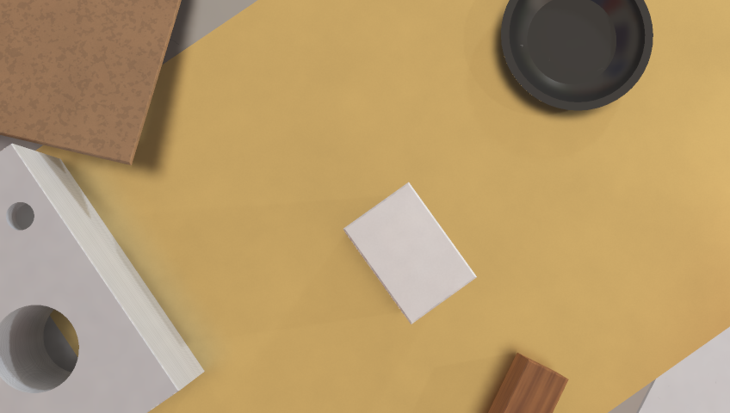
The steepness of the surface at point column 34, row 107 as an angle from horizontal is 12°.
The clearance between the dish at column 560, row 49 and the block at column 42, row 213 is 24.5 centimetres.
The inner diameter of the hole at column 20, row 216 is 1.4 centimetres.
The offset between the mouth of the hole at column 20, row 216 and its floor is 1.4 centimetres.
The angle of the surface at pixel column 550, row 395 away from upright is 90°.
